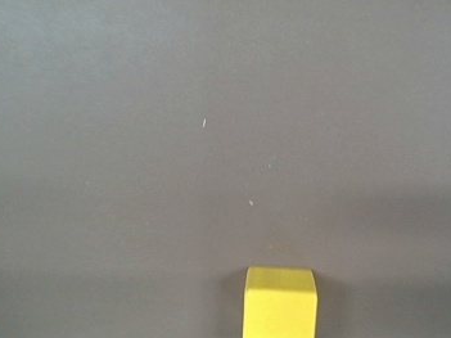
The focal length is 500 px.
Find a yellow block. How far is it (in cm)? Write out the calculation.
Position in the image: (279, 294)
Edge pixels: (245, 311), (315, 314)
Size in pixels = sqrt((315 - 245)**2 + (314 - 311)**2) = 70 px
Actual size ~ 4.7 cm
Distance from the camera = focal length * actual size / size in pixels = 500 * 4.7 / 70 = 33.6 cm
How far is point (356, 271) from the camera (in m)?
0.38
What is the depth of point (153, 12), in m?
0.34
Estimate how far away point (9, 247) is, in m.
0.38
